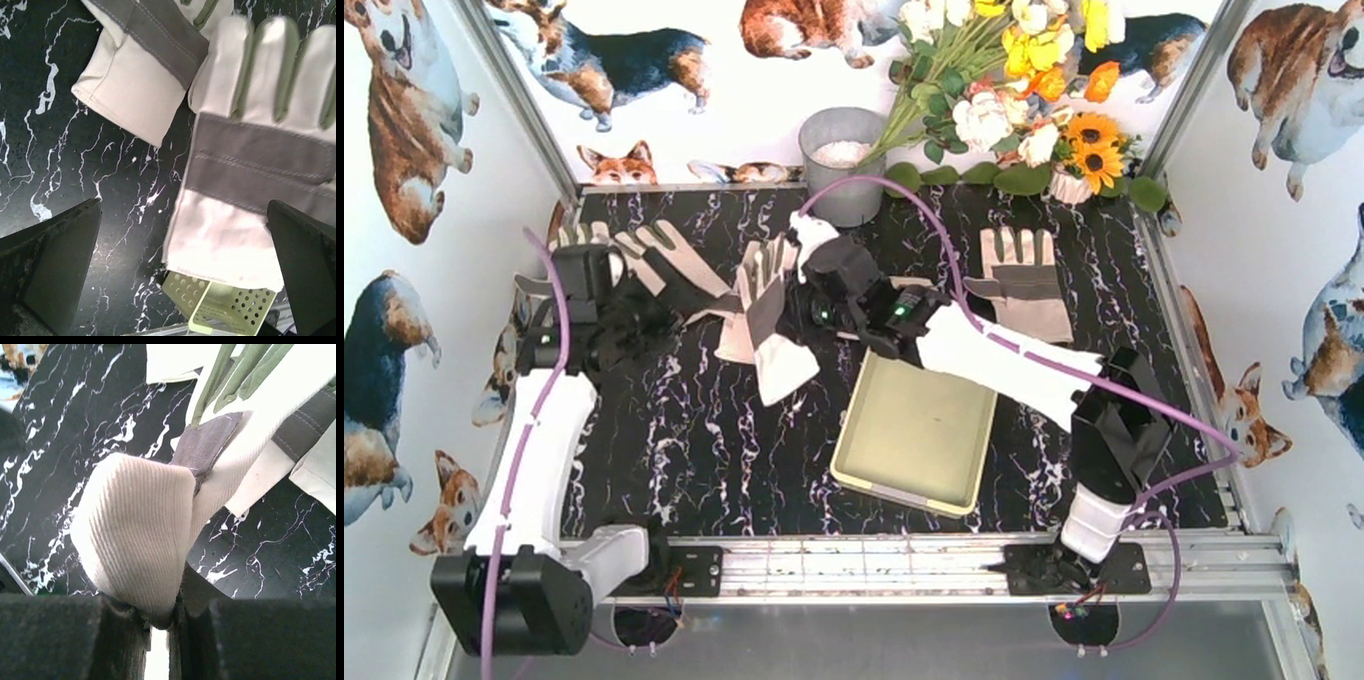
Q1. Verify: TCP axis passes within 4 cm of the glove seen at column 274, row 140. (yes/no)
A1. No.

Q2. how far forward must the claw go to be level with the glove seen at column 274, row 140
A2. Approximately 8.2 cm.

